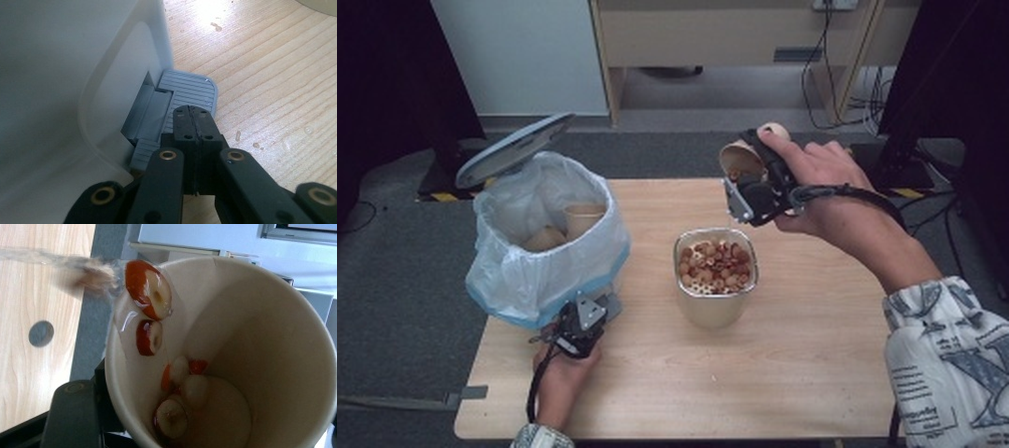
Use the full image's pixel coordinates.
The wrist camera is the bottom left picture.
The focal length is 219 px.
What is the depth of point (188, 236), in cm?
147.8
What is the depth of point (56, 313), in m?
0.41
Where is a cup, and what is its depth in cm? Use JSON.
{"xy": [256, 336], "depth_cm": 11.4}
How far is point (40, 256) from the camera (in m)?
0.36
